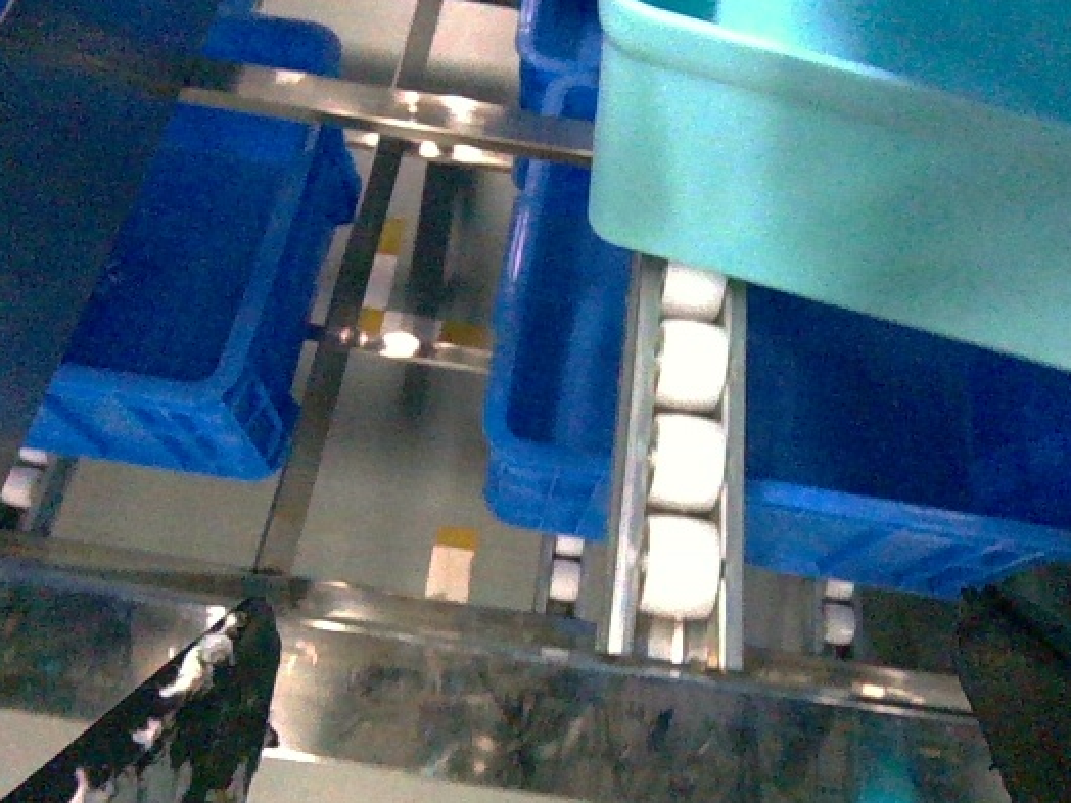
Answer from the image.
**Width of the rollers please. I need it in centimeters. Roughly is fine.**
Side to side, the width of the rollers is about 2 cm.

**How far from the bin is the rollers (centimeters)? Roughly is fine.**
The Euclidean distance from the rollers to the bin measures 10 cm.

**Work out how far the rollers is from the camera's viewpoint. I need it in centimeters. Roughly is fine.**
The estimated depth of the rollers from the camera is 27 cm.

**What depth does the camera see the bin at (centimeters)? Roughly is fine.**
The range from the camera to the bin is 22 cm.

